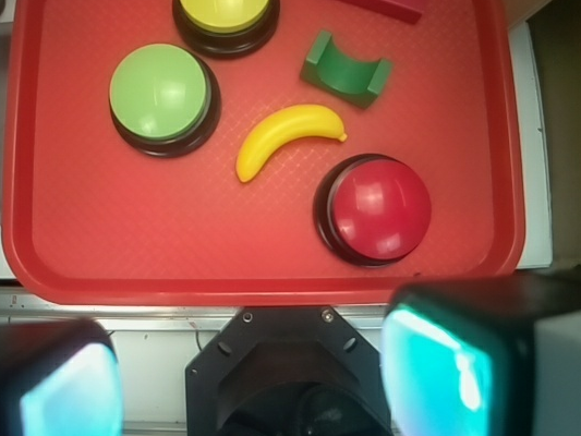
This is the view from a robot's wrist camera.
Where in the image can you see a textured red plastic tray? <67, 239>
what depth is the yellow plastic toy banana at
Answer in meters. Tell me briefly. Somewhere near 0.271 m.
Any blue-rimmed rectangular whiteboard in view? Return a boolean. False
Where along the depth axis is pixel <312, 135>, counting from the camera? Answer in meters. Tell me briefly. Estimated at 0.278 m.
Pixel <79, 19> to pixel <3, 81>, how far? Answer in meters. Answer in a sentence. I'd say 0.082 m.
